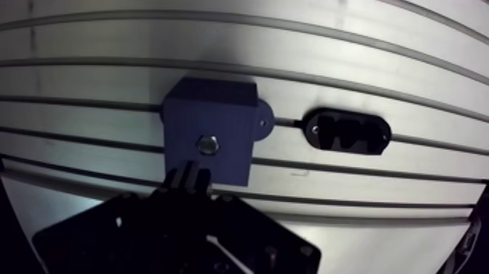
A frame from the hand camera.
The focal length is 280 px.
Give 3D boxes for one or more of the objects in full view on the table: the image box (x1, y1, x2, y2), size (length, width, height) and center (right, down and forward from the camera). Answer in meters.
1. black oval plastic holder: [301, 108, 391, 155], [0.103, 0.042, 0.032], [0.111, -0.005, 0.278] m

